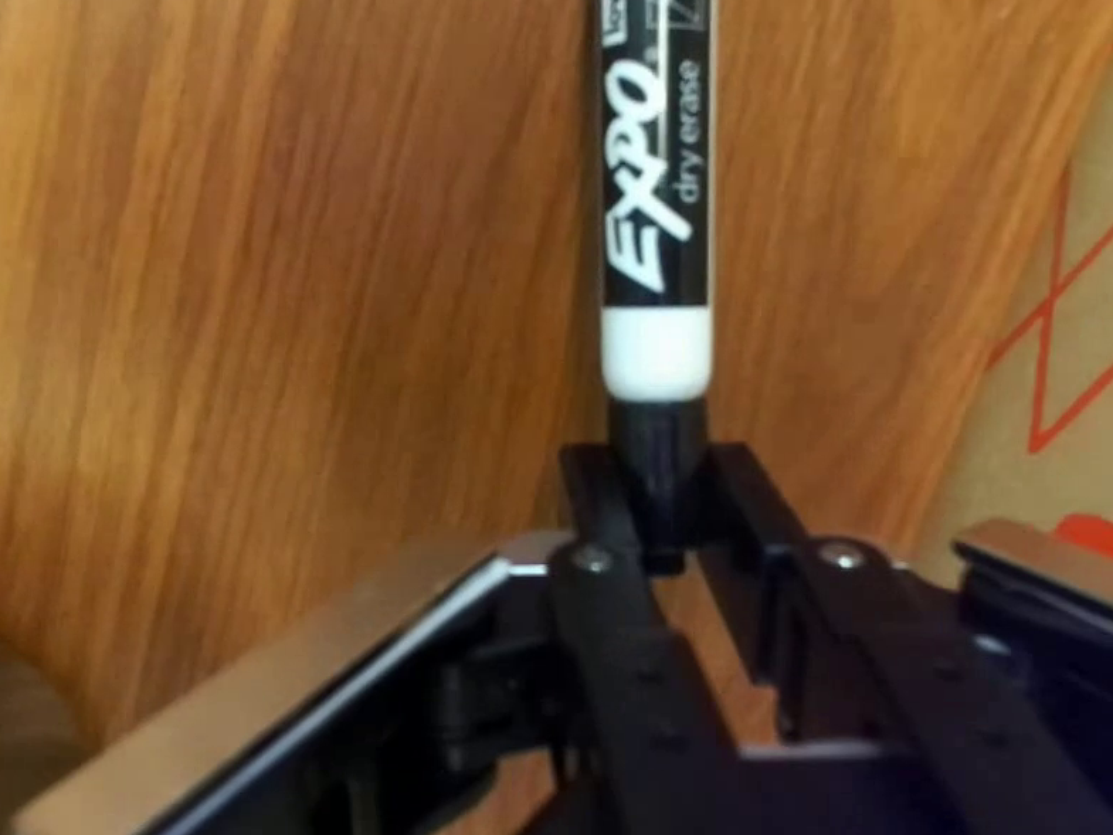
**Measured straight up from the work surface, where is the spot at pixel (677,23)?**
It's 2.8cm up.

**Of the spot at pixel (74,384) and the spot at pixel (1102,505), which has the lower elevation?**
The spot at pixel (74,384) is lower.

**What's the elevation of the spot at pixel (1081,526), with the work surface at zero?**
It's 3.0cm up.

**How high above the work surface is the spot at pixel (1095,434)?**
Its height is 2.6cm.

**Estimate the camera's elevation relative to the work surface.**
It's 17.7cm up.

